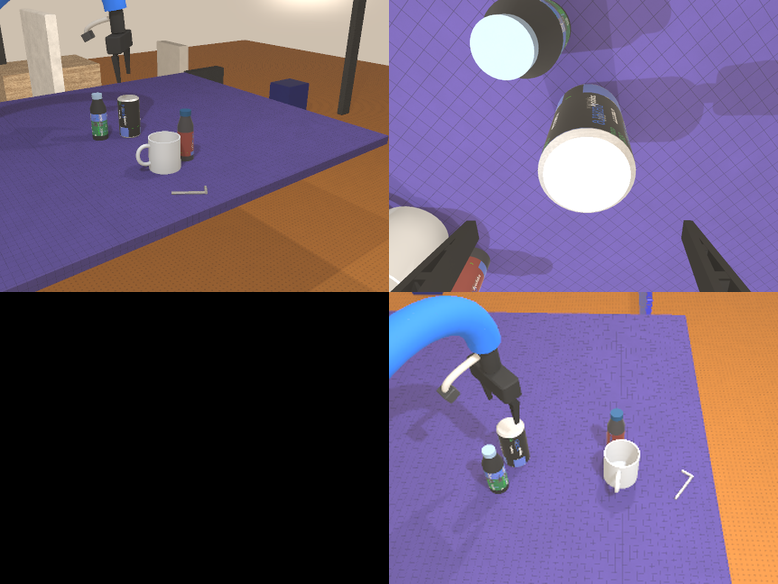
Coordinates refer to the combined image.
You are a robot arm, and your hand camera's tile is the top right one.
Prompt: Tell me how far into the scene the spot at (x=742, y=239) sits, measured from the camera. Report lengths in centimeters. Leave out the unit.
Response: 37.4

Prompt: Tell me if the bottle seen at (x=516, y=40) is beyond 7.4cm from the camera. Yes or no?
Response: Yes.

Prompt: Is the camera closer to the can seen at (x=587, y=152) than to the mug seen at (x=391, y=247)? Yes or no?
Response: Yes.

